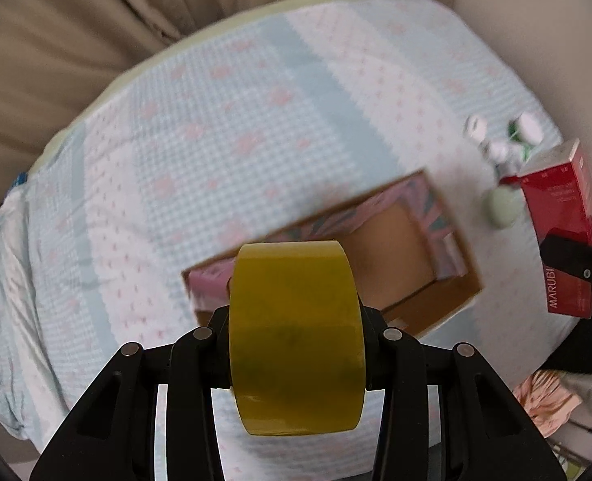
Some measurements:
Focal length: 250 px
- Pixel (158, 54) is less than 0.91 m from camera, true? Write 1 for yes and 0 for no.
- 1
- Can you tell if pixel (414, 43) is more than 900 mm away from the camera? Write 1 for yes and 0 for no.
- 0
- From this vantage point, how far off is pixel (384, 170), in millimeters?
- 365 mm.
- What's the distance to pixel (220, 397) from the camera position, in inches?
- 12.9 in.
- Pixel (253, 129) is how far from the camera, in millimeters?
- 398 mm.
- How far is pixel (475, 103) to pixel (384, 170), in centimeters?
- 29.4 cm.
